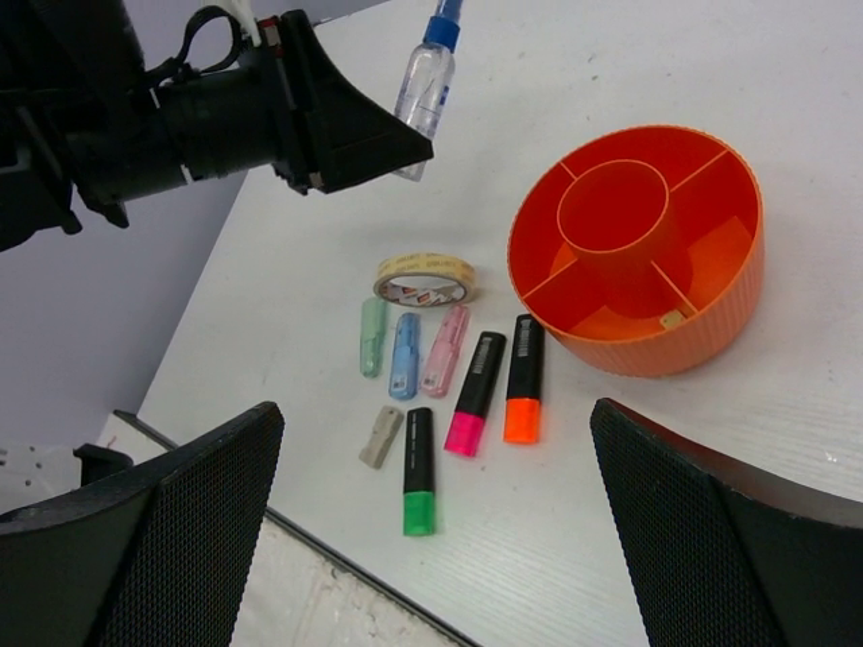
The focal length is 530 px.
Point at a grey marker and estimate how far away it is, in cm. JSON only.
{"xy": [382, 437], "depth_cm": 47.9}
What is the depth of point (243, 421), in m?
0.122
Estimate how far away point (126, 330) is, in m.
0.793
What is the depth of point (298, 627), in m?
0.458
